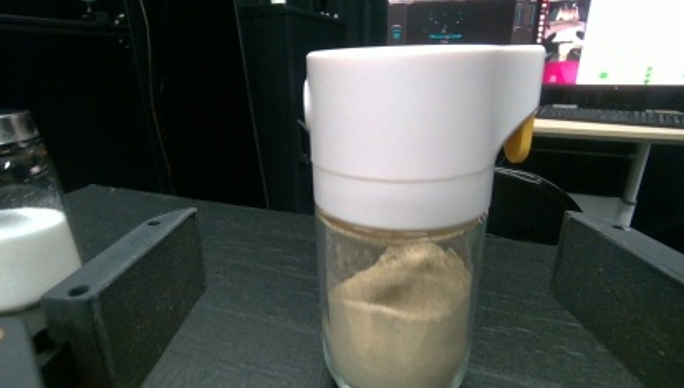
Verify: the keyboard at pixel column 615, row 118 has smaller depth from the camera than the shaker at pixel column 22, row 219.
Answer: no
